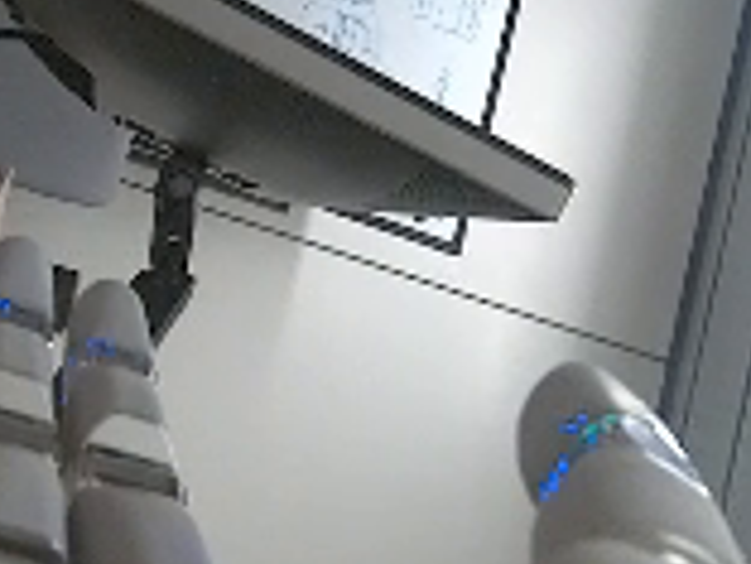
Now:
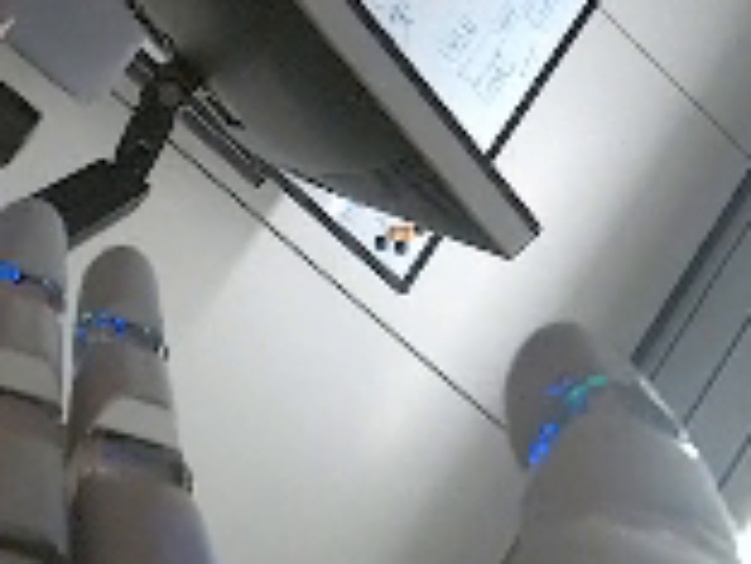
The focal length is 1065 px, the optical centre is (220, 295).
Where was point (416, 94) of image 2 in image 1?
[409, 105]
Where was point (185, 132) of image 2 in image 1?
[206, 195]
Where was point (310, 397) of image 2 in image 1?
[404, 385]
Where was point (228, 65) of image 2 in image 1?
[227, 143]
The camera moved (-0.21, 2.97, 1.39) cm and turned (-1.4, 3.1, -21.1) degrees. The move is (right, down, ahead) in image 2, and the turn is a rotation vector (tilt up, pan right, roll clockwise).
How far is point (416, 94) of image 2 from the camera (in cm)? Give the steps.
Same point in image 1: (409, 105)
Lens distortion: small, but non-square pixels can throw off triangulation
Depth ≈ 57.4 cm
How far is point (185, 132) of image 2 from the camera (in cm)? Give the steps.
Same point in image 1: (206, 195)
Lens distortion: small, but non-square pixels can throw off triangulation
Depth ≈ 225.1 cm
